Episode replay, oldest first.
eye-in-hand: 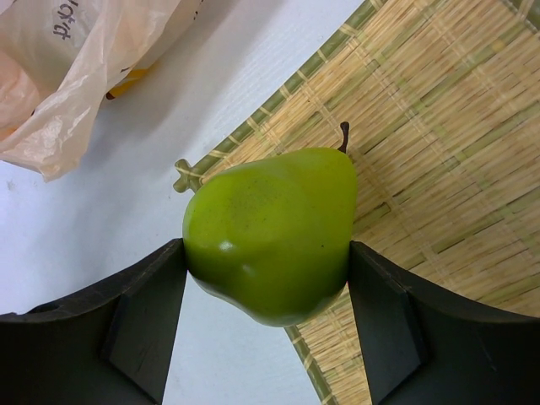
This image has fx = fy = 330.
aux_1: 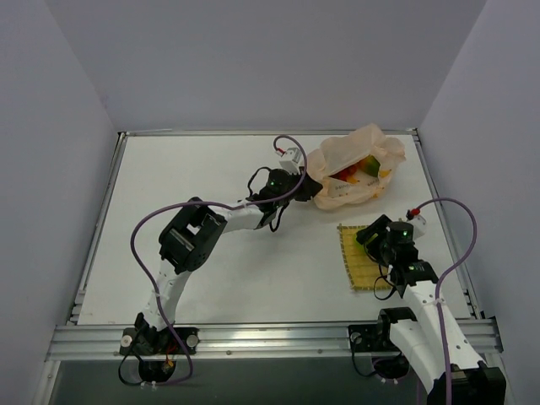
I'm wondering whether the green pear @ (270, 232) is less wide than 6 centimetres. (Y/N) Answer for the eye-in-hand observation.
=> N
